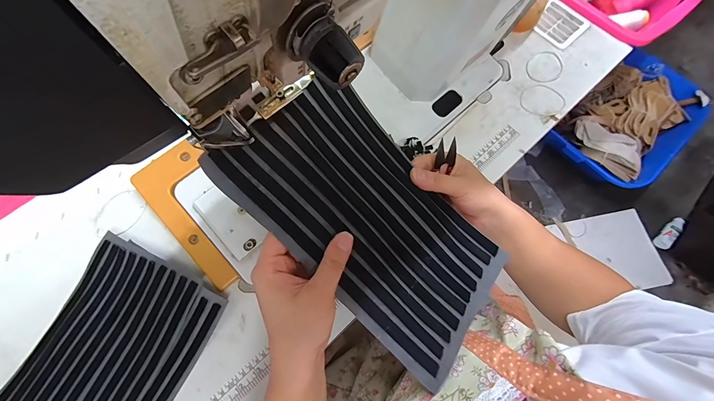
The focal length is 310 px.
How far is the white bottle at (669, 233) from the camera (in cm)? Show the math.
Edge pixels: (683, 218), (658, 248)
Real size ≈ 13.9 cm
Size in pixels = √((683 − 658)² + (248 − 218)²) = 39 px
Depth = focal length × real size / size in pixels = 310 × 13.9 / 39 = 110.5 cm
